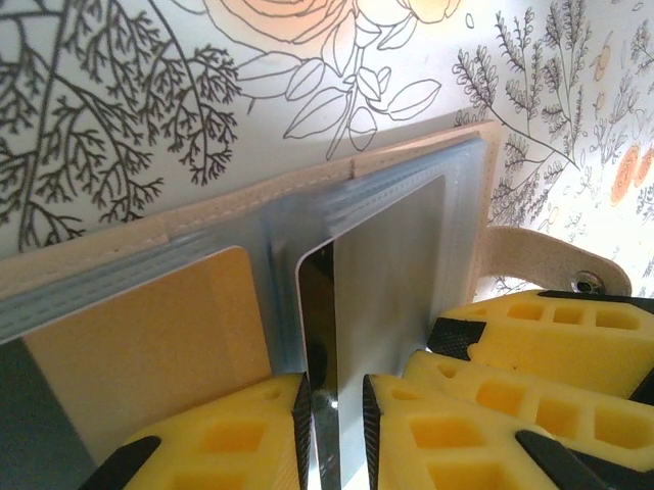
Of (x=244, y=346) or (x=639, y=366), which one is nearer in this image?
(x=244, y=346)

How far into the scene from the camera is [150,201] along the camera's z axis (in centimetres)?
6.8

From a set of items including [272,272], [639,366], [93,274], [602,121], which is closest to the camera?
[93,274]

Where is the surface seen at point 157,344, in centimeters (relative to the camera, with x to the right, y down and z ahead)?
(-2.9, 1.7, 6.7)

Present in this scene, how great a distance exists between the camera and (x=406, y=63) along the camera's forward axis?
95 mm

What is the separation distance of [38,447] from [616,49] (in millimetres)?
234

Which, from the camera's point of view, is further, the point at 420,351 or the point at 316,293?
the point at 420,351

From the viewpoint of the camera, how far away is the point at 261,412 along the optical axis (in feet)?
0.234

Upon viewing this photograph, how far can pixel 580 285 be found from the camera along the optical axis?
13.4 centimetres

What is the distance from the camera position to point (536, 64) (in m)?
0.134

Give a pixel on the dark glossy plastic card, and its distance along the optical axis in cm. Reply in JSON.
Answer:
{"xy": [393, 276], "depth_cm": 10.7}

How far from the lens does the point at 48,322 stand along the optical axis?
0.179 ft

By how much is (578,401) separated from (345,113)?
0.082 m

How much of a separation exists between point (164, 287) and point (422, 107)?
0.255 ft

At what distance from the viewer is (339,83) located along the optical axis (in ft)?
0.278

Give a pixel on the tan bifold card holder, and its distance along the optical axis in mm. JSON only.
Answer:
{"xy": [235, 204], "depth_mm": 77}

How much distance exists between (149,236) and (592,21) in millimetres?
174

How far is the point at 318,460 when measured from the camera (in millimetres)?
105

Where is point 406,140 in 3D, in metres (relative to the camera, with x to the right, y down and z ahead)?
(0.020, -0.028, 0.104)
